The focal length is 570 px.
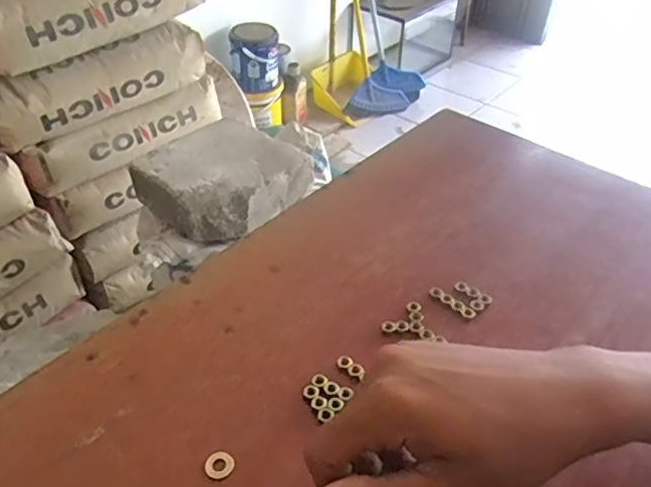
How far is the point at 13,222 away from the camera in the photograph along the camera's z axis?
37.13 inches

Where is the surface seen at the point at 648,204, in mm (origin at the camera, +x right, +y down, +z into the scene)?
(308, -37, 546)

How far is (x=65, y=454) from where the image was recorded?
34.9cm

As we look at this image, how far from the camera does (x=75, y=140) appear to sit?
0.963m

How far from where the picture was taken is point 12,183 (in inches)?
34.95

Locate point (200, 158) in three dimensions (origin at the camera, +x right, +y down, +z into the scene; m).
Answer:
(-0.188, -0.128, 0.848)

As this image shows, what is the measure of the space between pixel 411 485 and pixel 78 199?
955mm

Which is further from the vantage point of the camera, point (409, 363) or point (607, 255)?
point (607, 255)

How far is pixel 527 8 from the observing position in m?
2.493

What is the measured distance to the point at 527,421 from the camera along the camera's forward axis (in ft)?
0.790

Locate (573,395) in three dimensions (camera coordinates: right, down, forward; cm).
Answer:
(10.7, 6.5, 24.5)

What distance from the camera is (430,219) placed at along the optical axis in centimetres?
53.3

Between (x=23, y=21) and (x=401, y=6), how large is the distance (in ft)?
5.466

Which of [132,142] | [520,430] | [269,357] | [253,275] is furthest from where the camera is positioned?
[132,142]

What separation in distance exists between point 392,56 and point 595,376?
2.133m

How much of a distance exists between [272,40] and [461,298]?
1544 millimetres

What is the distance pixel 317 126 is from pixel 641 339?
5.496ft

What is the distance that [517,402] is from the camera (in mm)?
242

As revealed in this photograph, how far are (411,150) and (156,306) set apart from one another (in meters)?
0.331

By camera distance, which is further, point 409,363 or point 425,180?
point 425,180

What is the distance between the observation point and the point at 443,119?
2.182 ft

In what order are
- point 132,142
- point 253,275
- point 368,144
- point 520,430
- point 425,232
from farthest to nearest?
point 368,144 > point 132,142 > point 425,232 > point 253,275 > point 520,430

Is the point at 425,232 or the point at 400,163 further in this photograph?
the point at 400,163
